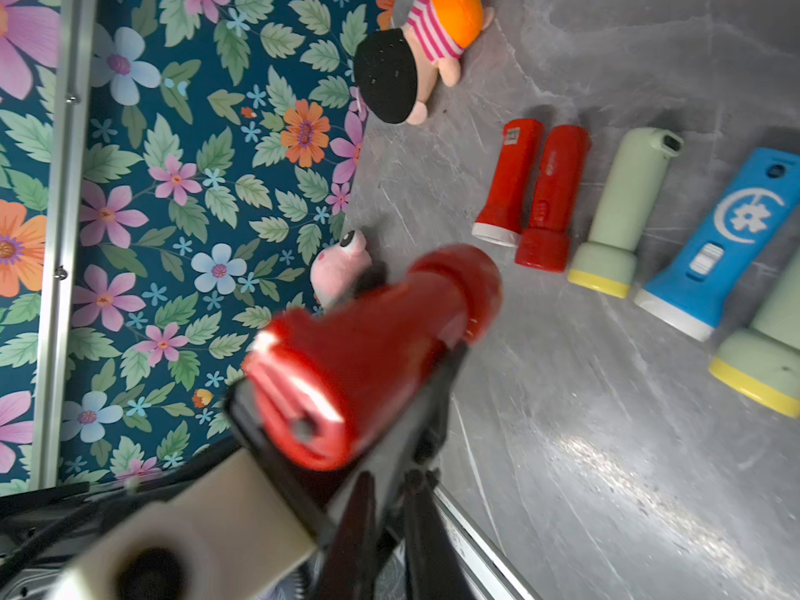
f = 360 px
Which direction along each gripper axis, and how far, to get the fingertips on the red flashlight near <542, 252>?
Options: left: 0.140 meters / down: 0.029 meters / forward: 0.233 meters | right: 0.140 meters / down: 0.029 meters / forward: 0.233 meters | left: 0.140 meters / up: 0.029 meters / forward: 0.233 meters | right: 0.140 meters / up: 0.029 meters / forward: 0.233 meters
right: 0.140 meters / down: 0.029 meters / forward: 0.233 meters
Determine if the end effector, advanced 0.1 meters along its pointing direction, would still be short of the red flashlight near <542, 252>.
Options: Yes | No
Yes
